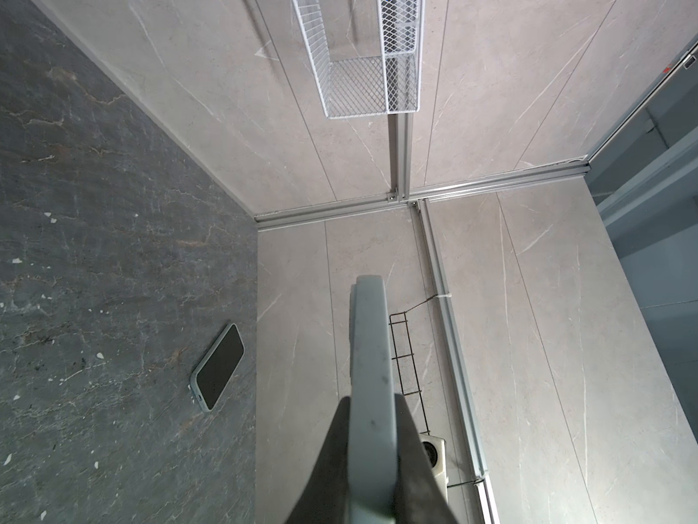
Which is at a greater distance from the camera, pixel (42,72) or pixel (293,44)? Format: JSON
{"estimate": "pixel (293,44)"}
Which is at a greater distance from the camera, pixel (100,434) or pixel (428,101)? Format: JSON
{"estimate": "pixel (428,101)"}
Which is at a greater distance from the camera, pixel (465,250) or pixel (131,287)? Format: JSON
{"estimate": "pixel (465,250)"}
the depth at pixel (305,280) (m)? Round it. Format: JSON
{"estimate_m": 0.83}
